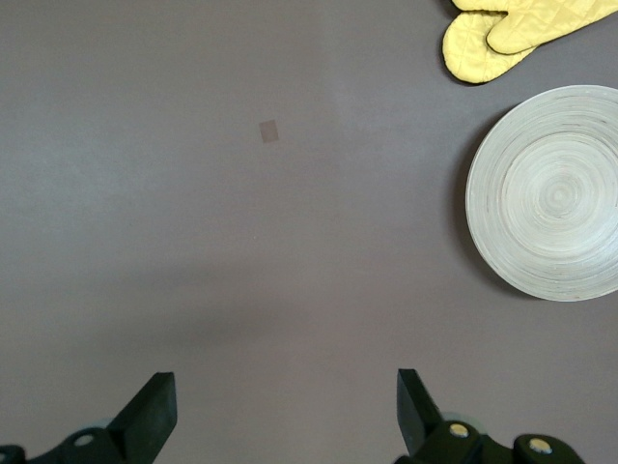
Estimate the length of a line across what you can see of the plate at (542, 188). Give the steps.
True size: about 28.7 cm
Opposite edges: (541, 94), (541, 297)
Size in pixels = 297 - 94 = 203 px
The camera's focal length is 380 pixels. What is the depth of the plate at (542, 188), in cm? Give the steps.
Distance = focal length * true size / size in pixels = 380 * 28.7 / 203 = 53.7 cm
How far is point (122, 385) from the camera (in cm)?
59.4
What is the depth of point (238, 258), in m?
0.57
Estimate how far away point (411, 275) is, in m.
0.57
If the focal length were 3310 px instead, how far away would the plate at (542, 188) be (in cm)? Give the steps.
Distance = focal length * true size / size in pixels = 3310 * 28.7 / 203 = 468.0 cm
